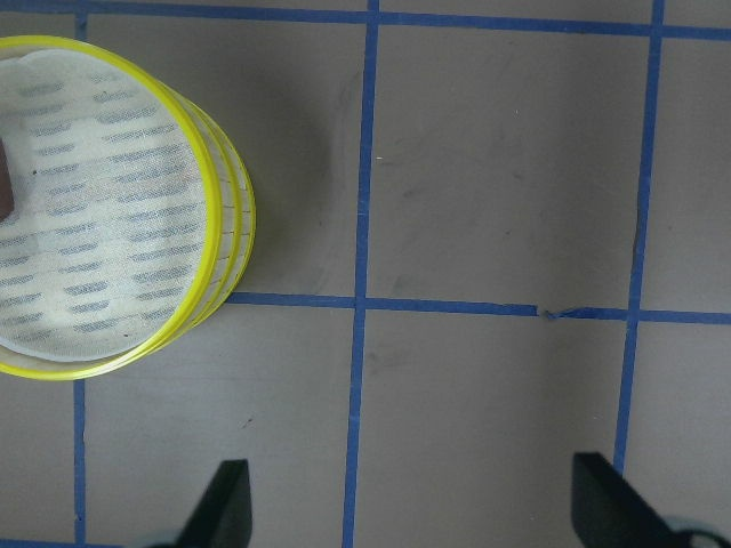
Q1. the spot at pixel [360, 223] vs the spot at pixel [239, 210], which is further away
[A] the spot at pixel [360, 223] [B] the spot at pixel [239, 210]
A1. A

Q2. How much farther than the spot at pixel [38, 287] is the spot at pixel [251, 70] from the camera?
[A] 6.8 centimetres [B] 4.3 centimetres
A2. A

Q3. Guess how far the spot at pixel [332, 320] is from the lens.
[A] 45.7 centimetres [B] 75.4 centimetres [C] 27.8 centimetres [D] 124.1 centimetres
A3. A

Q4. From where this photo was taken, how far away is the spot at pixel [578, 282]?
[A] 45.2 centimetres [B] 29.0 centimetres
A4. A

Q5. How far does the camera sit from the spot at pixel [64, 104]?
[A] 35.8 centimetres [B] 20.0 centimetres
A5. A

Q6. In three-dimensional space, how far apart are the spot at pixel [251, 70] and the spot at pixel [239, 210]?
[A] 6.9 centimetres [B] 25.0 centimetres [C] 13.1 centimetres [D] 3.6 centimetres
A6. C

